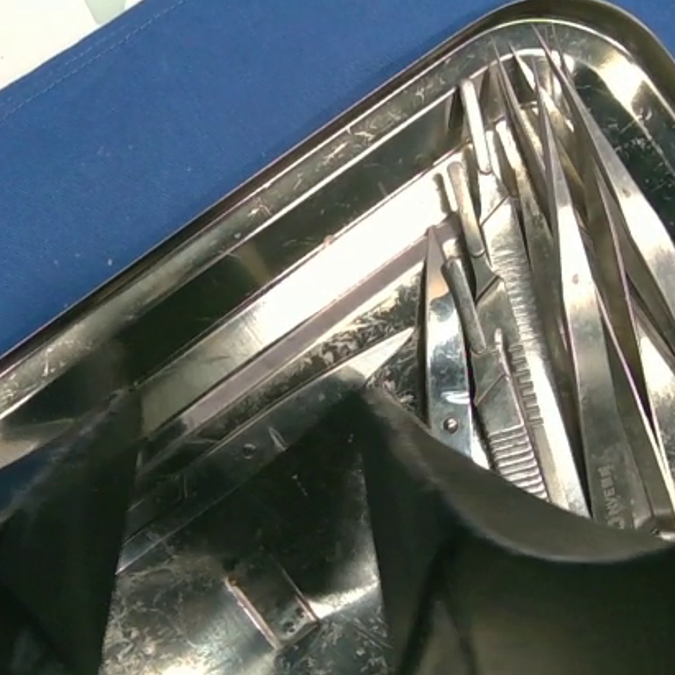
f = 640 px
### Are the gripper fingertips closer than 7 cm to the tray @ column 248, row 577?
yes

